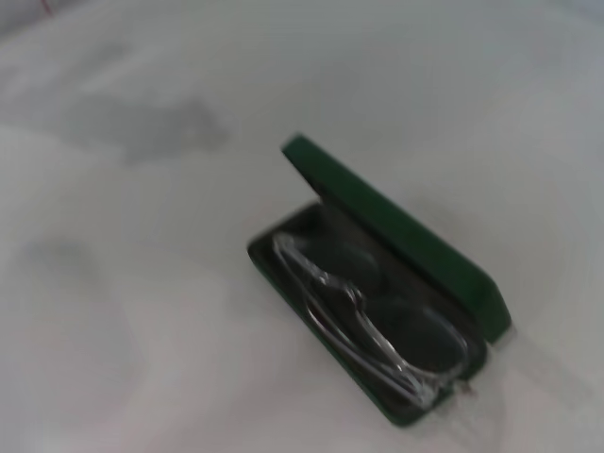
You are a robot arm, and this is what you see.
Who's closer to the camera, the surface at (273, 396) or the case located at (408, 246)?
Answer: the case located at (408, 246)
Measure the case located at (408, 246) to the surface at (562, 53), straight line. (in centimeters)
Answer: 28.4 centimeters
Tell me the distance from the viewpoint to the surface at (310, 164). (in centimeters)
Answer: 33.4 centimeters
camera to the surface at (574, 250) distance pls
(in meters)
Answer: 0.351 meters
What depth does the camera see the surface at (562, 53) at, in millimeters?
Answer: 466 millimeters
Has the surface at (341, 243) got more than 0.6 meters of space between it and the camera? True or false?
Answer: false
